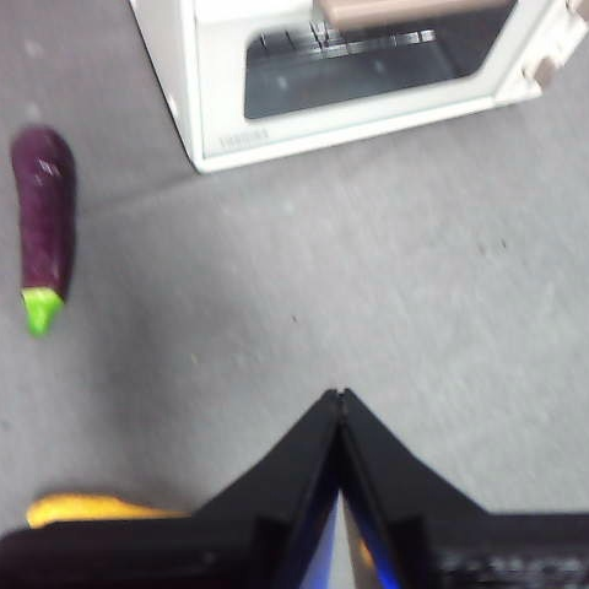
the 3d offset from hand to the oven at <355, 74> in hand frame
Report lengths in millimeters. right: 14, up: 81 and forward: 404
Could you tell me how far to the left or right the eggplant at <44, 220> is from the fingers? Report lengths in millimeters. left: 224
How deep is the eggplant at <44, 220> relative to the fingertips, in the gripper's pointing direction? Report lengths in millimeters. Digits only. 314
